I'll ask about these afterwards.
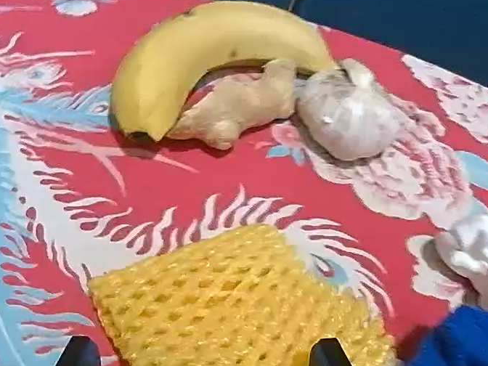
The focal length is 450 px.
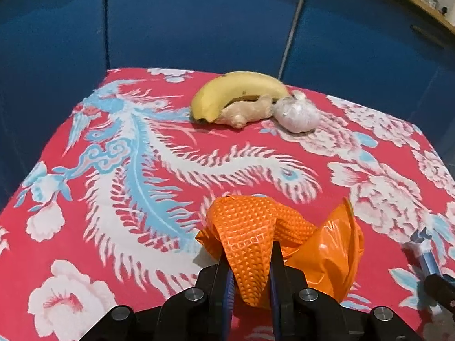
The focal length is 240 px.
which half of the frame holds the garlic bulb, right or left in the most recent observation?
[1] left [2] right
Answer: 2
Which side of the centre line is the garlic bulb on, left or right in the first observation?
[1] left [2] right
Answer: 2
